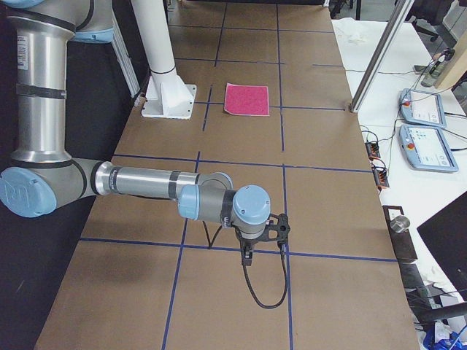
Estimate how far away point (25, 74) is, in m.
0.543
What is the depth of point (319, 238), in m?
1.039
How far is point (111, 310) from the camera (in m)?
0.896
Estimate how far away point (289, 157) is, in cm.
126.1
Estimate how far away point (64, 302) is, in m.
0.909
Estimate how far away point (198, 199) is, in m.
0.560
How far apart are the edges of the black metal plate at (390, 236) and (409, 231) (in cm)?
9.7
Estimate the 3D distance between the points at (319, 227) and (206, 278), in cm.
48.0
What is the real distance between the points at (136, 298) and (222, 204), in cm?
59.7
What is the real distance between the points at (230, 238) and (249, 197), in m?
0.540
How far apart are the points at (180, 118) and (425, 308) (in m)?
1.312
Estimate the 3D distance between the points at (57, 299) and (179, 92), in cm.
102.8
